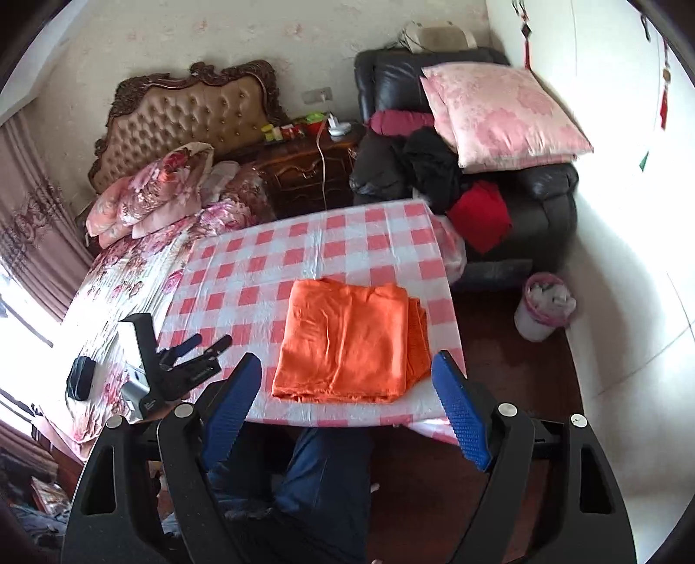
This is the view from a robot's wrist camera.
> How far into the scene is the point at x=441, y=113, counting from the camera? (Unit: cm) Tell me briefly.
The camera is 84.3 cm from the point at x=441, y=113.
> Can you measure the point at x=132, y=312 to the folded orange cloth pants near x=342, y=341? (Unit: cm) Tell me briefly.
Estimated: 110.5 cm.
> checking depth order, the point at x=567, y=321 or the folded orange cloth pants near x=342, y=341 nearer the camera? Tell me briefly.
The folded orange cloth pants near x=342, y=341 sits closer.
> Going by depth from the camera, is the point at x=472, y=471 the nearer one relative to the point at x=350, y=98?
Yes
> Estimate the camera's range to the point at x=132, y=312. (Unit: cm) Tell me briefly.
About 94.5 cm.
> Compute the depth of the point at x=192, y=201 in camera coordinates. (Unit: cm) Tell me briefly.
Approximately 128.2 cm.
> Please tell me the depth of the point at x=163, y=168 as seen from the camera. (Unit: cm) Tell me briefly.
105.5 cm, roughly.
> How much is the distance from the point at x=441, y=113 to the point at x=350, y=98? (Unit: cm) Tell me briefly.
Estimated: 72.4 cm.
